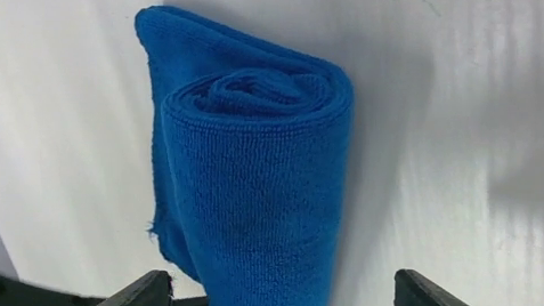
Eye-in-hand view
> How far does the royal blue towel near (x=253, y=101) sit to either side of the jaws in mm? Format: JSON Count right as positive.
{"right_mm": -9}
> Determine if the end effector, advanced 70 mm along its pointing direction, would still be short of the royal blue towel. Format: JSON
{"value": false}
